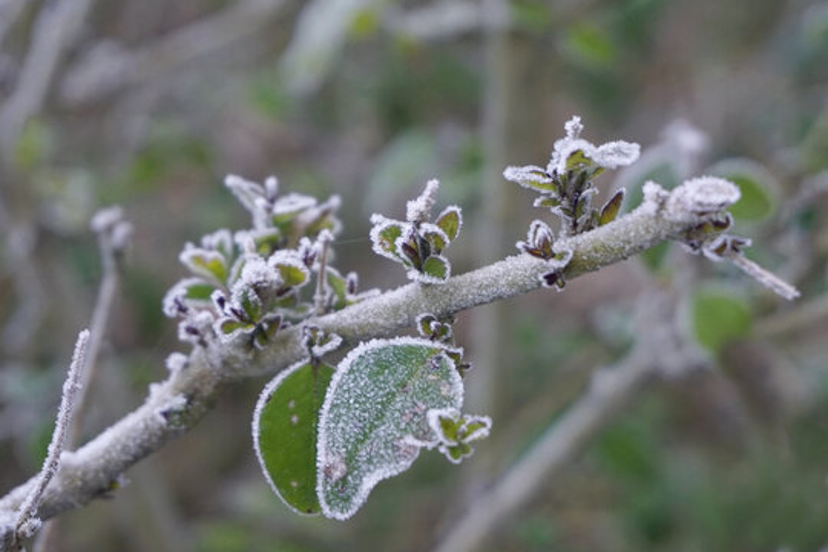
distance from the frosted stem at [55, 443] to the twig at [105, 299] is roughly 7 centimeters
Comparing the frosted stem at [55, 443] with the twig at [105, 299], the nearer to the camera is the frosted stem.
